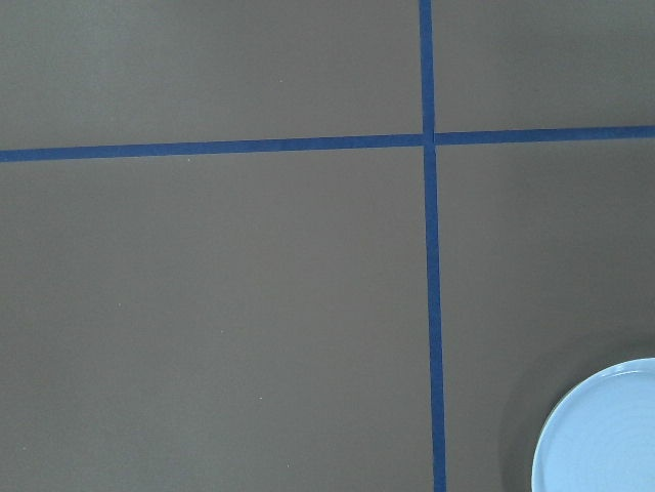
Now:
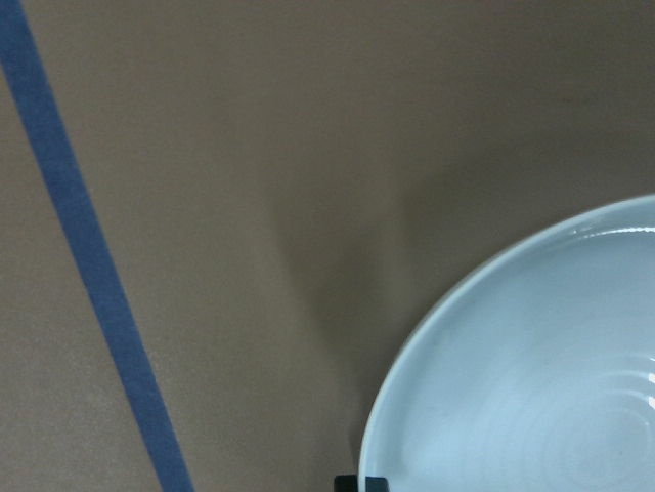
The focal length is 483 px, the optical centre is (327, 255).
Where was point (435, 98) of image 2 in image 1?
[567, 316]
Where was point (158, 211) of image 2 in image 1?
[459, 336]
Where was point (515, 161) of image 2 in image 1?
[597, 344]
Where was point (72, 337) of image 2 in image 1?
[415, 377]
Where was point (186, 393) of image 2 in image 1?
[451, 410]
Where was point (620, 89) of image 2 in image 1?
[640, 325]
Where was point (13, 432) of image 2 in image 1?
[381, 411]
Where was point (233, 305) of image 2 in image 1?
[478, 378]
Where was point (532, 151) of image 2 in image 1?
[604, 341]
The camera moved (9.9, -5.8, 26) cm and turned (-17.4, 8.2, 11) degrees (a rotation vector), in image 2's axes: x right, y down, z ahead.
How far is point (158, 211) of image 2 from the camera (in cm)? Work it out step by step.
Same point in image 1: (459, 336)
Lens distortion: small
Corrected for the turn = (459, 336) rotated by (17.4, -8.2, -11) degrees = (386, 169)
Shift in x = 386 - 158 = 228 px
Pixels from centre = 386 - 327 = 59 px
Depth = (focal length * move right - pixels from centre * move ahead) / shift = (483 * 9.9 - 59 * 26) / 228 = (4781.7 - 1534) / 228 = 3247.7 / 228 = 14.2 cm
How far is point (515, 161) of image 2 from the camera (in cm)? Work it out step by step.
Same point in image 1: (597, 344)
Lens distortion: small
Corrected for the turn = (597, 344) rotated by (17.4, -8.2, -11) degrees = (511, 152)
Shift in y = 152 - 161 = -9 px, too small to triangulate
Depth by eye ~ 14.6 cm
